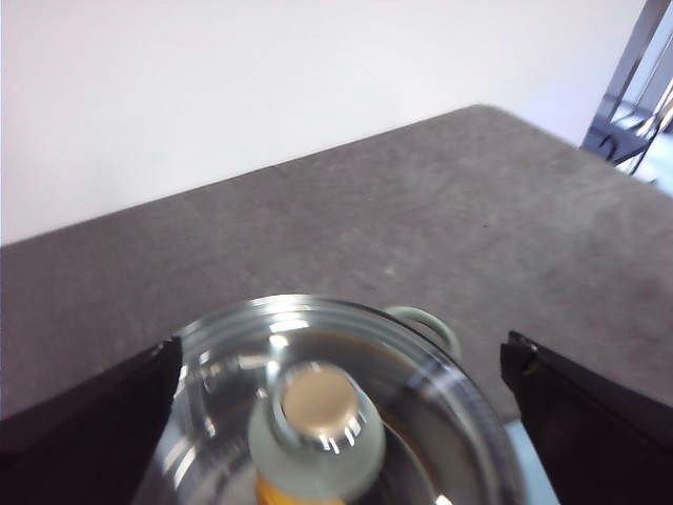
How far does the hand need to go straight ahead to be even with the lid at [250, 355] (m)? 0.186 meters
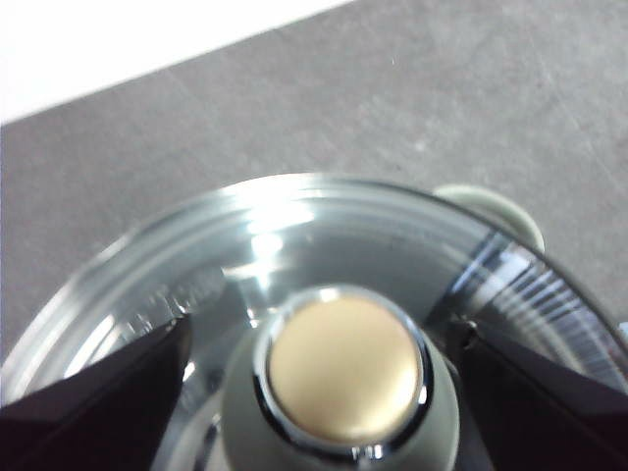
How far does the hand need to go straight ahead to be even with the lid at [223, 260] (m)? 0.091 meters
